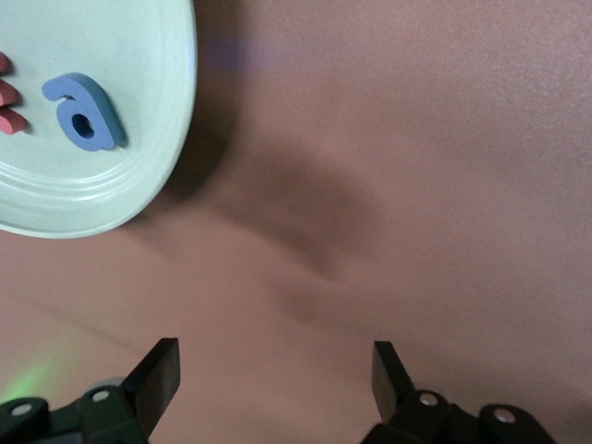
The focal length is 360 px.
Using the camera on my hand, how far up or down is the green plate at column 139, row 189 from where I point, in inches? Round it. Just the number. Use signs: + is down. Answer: -3
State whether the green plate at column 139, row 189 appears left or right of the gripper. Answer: left
